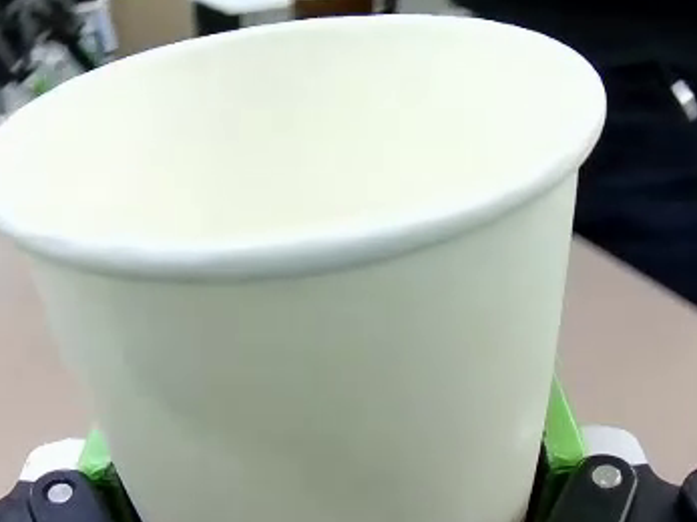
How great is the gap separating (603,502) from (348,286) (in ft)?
0.188

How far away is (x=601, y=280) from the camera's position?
0.457 m

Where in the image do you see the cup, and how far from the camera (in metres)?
(292, 296), 0.065 metres

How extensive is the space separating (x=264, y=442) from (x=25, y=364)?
15.79 inches

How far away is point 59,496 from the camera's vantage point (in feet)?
0.326

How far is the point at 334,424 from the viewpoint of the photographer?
0.075 metres

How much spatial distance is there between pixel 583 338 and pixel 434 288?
14.30 inches

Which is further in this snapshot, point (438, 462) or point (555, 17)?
point (555, 17)

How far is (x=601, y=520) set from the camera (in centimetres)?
9.3

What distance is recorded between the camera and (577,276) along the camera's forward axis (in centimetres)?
46.3

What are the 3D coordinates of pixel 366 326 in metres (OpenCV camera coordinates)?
(0.002, 0.006, 0.068)

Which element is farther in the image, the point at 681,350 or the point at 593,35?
the point at 593,35

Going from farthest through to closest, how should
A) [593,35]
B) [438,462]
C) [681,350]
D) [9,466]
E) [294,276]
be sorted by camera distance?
[593,35]
[681,350]
[9,466]
[438,462]
[294,276]

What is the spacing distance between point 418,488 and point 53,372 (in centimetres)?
38.4

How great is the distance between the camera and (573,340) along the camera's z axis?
40.4cm

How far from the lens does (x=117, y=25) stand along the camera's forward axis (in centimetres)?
70.6

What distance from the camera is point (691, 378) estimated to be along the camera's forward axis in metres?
0.360

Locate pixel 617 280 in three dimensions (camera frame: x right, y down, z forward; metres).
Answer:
(0.174, 0.015, 0.452)
